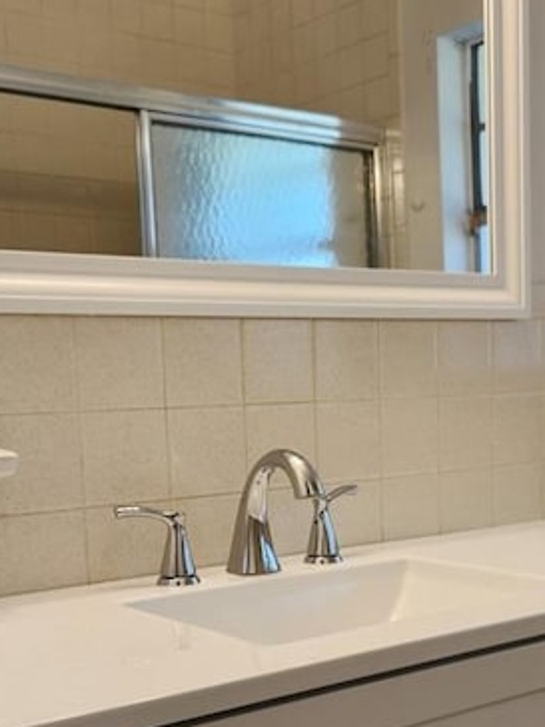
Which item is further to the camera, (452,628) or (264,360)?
(264,360)

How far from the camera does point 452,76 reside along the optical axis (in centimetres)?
161

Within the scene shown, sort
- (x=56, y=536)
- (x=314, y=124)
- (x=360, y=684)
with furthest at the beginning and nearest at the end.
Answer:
(x=314, y=124) > (x=56, y=536) > (x=360, y=684)

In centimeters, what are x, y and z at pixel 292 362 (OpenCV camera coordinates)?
(3, 0, 143)

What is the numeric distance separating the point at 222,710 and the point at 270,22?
3.09 feet

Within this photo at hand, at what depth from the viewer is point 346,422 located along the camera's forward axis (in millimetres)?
1478

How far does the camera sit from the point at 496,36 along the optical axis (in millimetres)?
1629

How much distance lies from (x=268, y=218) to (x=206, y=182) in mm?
92

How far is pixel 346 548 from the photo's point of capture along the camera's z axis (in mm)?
1453

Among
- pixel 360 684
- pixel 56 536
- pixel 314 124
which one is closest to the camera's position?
pixel 360 684

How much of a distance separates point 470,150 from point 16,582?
0.87m

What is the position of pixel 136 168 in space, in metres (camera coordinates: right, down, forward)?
(-0.16, -0.22, 1.36)

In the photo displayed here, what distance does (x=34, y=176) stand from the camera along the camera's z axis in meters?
1.28

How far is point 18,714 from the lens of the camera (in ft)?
2.48

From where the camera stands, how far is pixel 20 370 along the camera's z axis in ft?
4.09

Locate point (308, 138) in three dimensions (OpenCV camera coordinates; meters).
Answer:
(0.05, -0.29, 1.50)

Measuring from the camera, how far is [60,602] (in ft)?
3.90

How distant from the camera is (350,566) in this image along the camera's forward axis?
134cm

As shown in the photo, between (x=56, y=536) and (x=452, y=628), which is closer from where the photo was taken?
(x=452, y=628)

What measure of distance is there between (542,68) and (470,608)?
3.13ft

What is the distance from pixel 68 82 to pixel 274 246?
305mm

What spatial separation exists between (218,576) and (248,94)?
601mm

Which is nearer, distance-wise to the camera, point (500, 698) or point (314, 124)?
point (500, 698)
